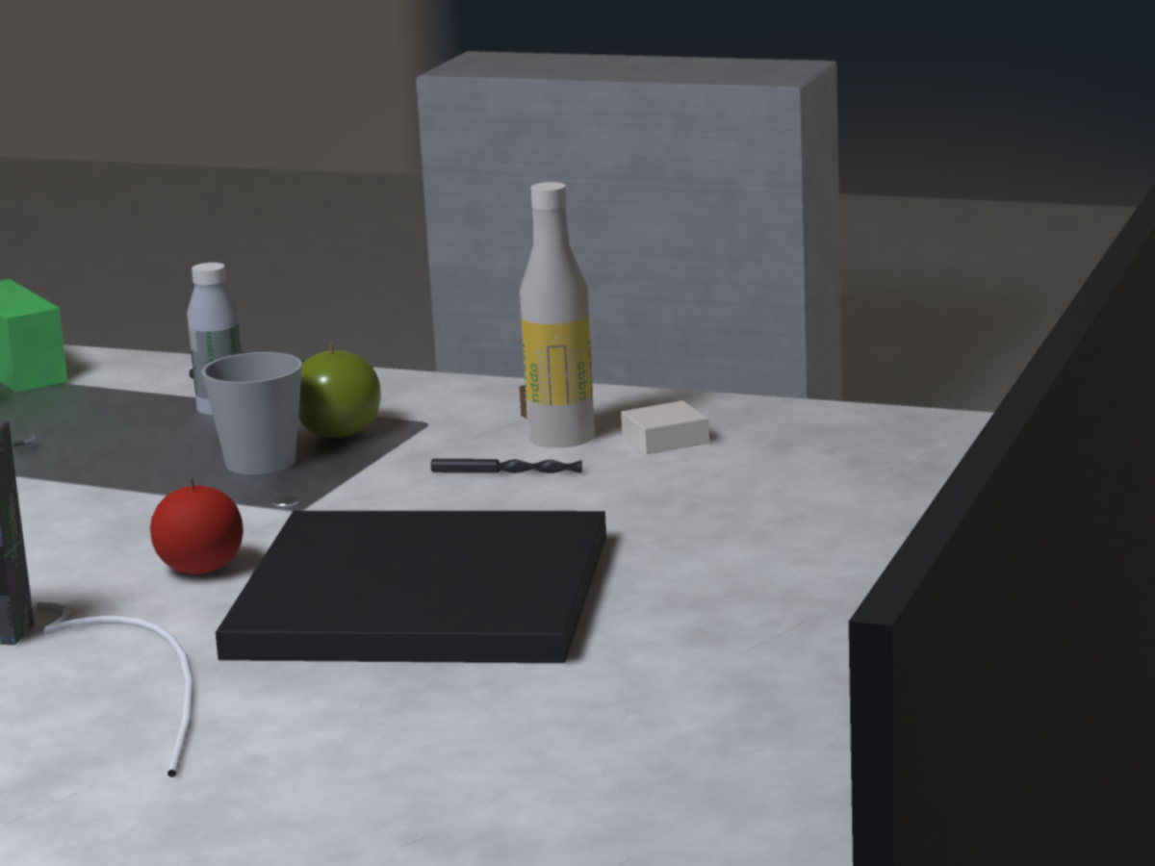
- distance from the spot at pixel x=1079, y=458 to the box at x=418, y=588?
1. 0.90 m
2. 0.41 m
3. 0.61 m
4. 1.33 m
- 3
- Could you check if the bottle at x=211, y=325 is closer to the camera than 1 m?
1. No
2. Yes
- 1
- Tell me how far into the scene the coin at x=286, y=501 sits, measured from the camera.
1. 3.29 m
2. 4.78 m
3. 2.27 m
4. 6.94 m
- 3
- Of the spot at pixel x=56, y=331 and the box at x=418, y=588, is the latter farther from the camera?
1. Yes
2. No
- 2
- Give the depth of the spot at pixel x=531, y=536 relative to the camera.
1. 5.64 m
2. 2.11 m
3. 3.45 m
4. 1.29 m
- 2
- What's the depth to the spot at pixel x=403, y=600?
1. 2.00 m
2. 0.93 m
3. 4.27 m
- 1
- Quick one: depth of the spot at pixel x=194, y=550?
1. 2.10 m
2. 4.29 m
- 1
- what is distance between the bottle at x=211, y=325 and the coin at x=286, y=501
1. 0.05 m
2. 0.15 m
3. 0.28 m
4. 0.08 m
- 3
